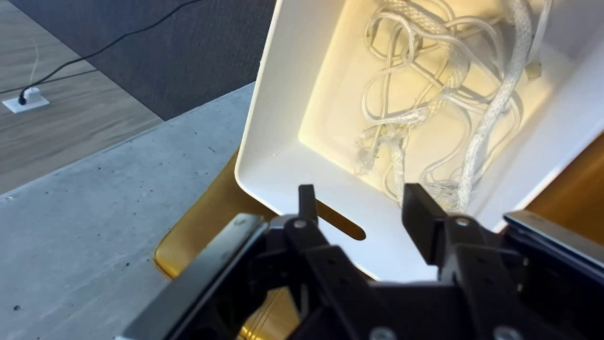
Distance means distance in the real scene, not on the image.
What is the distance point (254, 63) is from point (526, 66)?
1.179 metres

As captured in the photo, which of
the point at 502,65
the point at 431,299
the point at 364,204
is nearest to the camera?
the point at 431,299

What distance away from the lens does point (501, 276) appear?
0.286 feet

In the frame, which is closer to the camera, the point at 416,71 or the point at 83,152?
the point at 416,71

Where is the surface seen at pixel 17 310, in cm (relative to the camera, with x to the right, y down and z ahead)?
(-39.1, 19.3, 47.8)

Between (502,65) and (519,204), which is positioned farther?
(502,65)

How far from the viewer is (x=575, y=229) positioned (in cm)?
45.1

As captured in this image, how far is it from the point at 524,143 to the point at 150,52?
1668mm

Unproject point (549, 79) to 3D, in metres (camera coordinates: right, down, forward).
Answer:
(0.278, -0.101, 0.388)

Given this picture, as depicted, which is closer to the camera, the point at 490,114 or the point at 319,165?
the point at 490,114

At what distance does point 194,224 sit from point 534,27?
1.582 feet

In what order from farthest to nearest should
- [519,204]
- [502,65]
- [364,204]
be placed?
1. [364,204]
2. [502,65]
3. [519,204]

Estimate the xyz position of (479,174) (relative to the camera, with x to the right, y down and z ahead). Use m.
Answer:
(0.240, 0.005, 0.466)

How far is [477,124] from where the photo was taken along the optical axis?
44.3 centimetres

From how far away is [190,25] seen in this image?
1.476 m

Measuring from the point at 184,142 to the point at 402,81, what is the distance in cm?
56.6

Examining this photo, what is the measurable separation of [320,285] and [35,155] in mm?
1657

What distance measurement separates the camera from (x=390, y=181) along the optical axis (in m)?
0.535

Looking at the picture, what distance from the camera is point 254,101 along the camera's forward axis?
0.405m

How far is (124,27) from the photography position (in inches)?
64.52

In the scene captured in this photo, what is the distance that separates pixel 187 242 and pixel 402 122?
0.339 meters

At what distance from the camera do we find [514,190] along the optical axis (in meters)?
0.336

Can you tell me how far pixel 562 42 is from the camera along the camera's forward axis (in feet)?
1.214
